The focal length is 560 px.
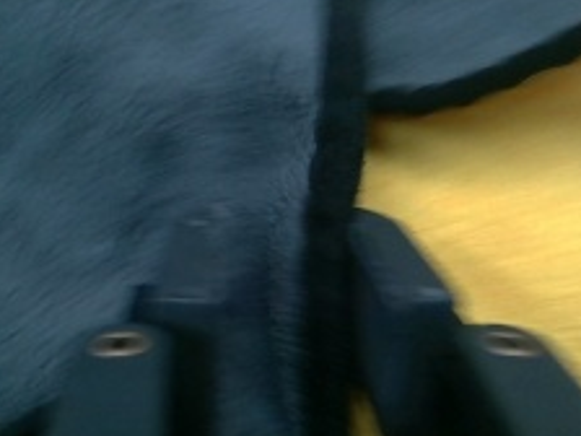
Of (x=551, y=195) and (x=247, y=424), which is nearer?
(x=247, y=424)

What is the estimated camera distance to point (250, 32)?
154 mm

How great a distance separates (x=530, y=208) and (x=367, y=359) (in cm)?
5.6

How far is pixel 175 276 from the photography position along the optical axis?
7.8 centimetres

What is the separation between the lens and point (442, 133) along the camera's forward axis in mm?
140

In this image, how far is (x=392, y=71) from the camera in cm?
14.8

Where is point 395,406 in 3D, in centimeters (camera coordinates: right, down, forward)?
(1.3, 2.4, 7.5)

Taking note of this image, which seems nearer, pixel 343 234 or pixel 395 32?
pixel 343 234

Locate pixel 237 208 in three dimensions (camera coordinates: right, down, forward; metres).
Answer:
(-0.011, -0.002, 0.114)

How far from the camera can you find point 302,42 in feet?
0.483

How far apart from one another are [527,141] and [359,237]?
2.40 inches

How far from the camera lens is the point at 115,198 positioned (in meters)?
0.125

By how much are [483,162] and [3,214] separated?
0.370ft

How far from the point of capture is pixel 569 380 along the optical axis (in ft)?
0.214

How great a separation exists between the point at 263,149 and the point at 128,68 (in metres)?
0.051

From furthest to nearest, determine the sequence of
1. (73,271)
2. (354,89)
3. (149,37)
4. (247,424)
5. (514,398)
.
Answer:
(149,37) → (354,89) → (73,271) → (247,424) → (514,398)

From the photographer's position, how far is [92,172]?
0.432 feet

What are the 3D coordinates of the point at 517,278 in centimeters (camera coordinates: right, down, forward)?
(4.1, 1.1, 10.7)

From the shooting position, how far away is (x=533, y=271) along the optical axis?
4.24 inches

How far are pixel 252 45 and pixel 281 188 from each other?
0.175 ft

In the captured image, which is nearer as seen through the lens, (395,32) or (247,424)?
(247,424)

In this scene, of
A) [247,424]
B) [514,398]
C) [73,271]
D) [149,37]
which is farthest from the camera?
[149,37]

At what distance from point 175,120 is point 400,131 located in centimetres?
5.6
